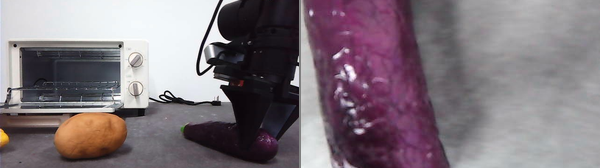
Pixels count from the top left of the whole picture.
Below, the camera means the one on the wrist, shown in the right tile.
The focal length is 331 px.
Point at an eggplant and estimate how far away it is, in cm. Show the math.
Pixel: (379, 114)
Endpoints: (324, 121), (429, 97)
Span in pixels = sqrt((429 - 324)^2 + (121 - 97)^2) = 108 px
Actual span: about 3.1 cm
Distance = focal length * actual span / span in pixels = 331 * 3.1 / 108 = 9.5 cm
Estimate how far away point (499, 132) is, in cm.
13.1
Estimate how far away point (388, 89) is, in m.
0.090
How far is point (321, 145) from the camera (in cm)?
14.7
